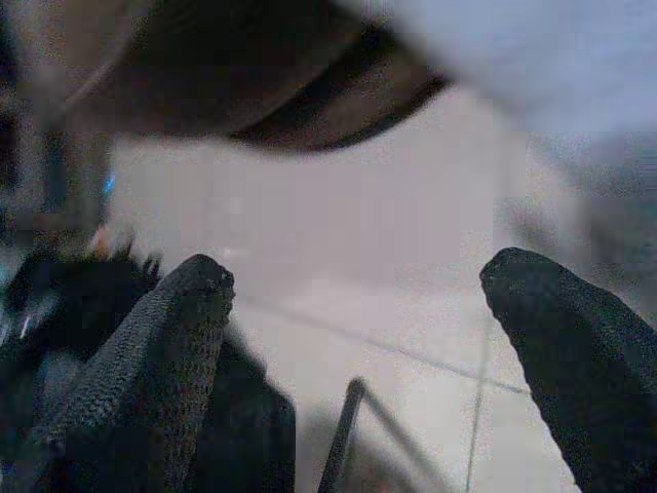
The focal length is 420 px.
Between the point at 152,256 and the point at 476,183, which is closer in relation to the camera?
the point at 476,183

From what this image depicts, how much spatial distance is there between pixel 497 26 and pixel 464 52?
0.074ft

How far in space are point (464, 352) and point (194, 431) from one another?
45.4 centimetres

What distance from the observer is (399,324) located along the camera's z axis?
0.535 metres

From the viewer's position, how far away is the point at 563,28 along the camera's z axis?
163 mm

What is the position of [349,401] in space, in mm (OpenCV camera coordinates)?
(27, 214, 561)

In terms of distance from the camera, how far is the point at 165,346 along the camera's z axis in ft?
0.222

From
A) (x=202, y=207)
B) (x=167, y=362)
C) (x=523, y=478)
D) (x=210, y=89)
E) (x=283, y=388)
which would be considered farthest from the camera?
(x=202, y=207)

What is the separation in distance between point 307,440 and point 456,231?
415mm

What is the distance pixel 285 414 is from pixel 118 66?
1.845ft

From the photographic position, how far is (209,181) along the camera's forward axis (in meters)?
0.796

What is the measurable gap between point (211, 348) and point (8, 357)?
0.882 meters

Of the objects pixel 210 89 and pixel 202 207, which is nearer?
pixel 210 89

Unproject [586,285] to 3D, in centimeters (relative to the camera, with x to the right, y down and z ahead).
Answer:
(4.8, 0.8, 7.7)

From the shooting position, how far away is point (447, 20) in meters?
0.183

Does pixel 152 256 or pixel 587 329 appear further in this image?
pixel 152 256

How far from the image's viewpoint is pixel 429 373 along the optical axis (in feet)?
1.675

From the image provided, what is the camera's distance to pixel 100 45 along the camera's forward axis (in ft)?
0.766

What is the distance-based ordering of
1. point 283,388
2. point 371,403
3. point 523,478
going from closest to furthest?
point 523,478 < point 371,403 < point 283,388

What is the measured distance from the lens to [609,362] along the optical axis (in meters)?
0.063

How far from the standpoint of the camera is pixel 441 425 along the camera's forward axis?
50.3cm

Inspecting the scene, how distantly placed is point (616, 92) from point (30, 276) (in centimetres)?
106.3

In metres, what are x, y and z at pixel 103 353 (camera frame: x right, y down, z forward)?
(-0.037, 0.018, 0.067)
